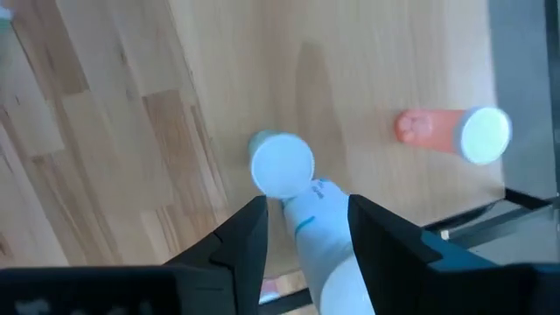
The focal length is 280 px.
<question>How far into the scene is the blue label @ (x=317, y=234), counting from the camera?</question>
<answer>11.8 cm</answer>
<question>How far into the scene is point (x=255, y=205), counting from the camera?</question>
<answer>9.5 cm</answer>
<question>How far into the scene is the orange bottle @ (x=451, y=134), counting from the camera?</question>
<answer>13.9 cm</answer>
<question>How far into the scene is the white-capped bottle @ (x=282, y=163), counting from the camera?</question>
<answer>11.5 cm</answer>
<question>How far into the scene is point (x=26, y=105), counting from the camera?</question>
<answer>27.8 cm</answer>
